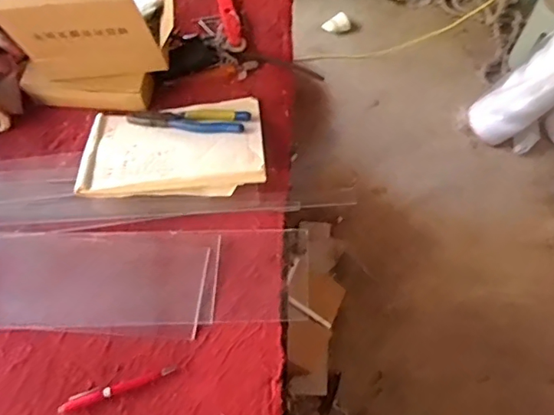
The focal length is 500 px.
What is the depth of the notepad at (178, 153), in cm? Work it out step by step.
Opposite edges: (79, 164), (264, 145)
Real size parallel to the image plane ≈ 28.4 cm
Size in the image = √((264 - 79)² + (164 - 145)²) = 186 px
Distance = focal length × real size / size in the image = 500 × 28.4 / 186 = 76.3 cm
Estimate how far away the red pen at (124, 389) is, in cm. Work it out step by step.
Opposite edges: (57, 408), (175, 372)
Real size parallel to the image plane ≈ 15.0 cm
Size in the image = √((175 - 57)² + (408 - 372)²) = 123 px
Distance = focal length × real size / size in the image = 500 × 15.0 / 123 = 61.0 cm
